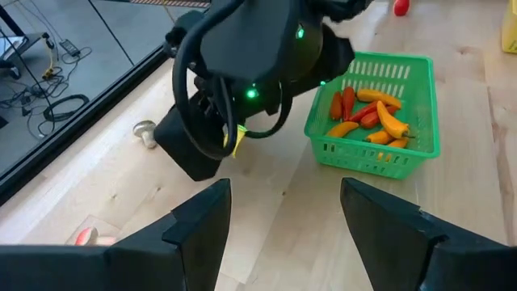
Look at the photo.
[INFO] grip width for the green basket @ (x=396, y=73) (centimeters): 11
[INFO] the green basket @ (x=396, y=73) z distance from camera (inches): 12
